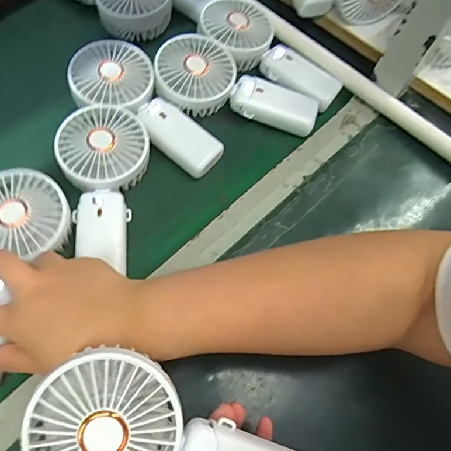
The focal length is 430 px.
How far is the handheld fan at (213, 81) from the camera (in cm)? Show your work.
Endpoints: (158, 49), (306, 136)
Actual size ≈ 19.1 cm
Size in pixels = √((306 − 158)² + (136 − 49)²) = 172 px
Distance from the camera = focal length × actual size ÷ size in pixels = 430 × 19.1 ÷ 172 = 47.8 cm
